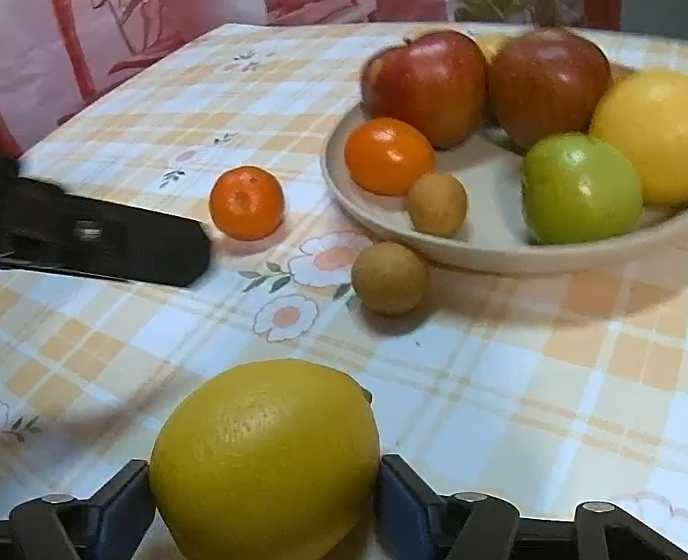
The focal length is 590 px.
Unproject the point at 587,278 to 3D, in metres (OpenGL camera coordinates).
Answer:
(0.096, 0.002, -0.217)

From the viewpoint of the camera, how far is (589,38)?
0.42 m

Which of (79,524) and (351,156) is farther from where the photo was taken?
(351,156)

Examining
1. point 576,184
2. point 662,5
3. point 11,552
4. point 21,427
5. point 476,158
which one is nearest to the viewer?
point 11,552

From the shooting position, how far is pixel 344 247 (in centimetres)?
26.6

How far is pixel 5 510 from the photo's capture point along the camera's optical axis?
18.7cm

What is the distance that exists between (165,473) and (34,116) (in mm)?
714

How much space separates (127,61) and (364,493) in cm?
71.8

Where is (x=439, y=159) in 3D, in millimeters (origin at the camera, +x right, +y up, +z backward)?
(50, 62, -296)

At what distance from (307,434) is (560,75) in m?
0.20

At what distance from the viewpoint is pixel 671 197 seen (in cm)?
21.4

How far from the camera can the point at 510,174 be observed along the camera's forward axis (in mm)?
274

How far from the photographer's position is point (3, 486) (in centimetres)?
19.7

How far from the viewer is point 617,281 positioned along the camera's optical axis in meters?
0.21

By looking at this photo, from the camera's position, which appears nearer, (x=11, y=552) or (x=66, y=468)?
(x=11, y=552)

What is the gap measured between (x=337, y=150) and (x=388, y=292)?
105mm

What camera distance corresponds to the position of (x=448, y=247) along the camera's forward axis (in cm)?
20.8

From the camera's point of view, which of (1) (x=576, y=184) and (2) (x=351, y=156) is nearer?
(1) (x=576, y=184)

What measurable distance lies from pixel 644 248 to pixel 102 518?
0.19 m

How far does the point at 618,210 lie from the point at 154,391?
7.44 inches

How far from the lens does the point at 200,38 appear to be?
0.66m

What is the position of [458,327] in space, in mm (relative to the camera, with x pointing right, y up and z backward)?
(42, -17, -213)

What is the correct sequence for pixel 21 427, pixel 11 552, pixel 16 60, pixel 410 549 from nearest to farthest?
pixel 11 552 → pixel 410 549 → pixel 21 427 → pixel 16 60
